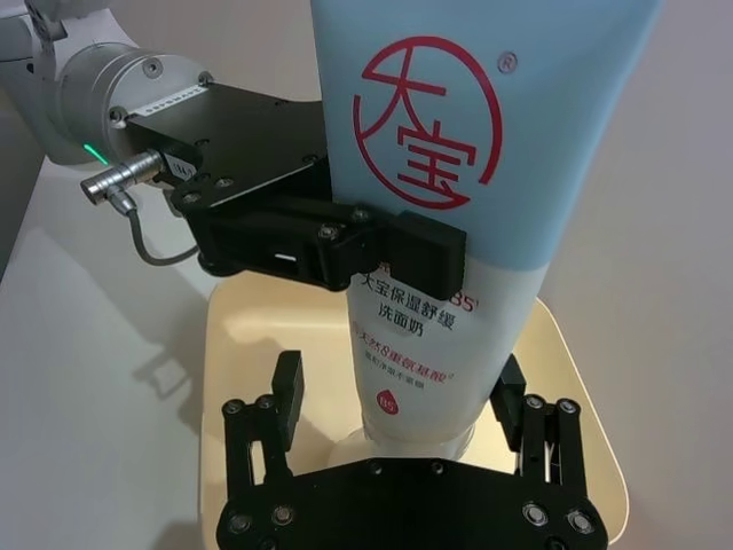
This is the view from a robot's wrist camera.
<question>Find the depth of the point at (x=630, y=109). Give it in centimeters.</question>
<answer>40 cm</answer>
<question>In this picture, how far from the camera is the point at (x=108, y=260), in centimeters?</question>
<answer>41 cm</answer>
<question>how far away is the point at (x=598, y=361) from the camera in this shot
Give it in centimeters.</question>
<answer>42 cm</answer>
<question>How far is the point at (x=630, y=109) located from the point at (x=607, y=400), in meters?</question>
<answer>0.27 m</answer>
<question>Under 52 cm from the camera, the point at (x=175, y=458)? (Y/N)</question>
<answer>Y</answer>
